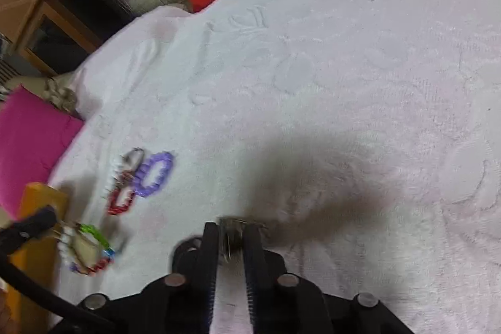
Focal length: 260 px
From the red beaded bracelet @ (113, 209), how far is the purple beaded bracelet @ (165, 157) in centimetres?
9.8
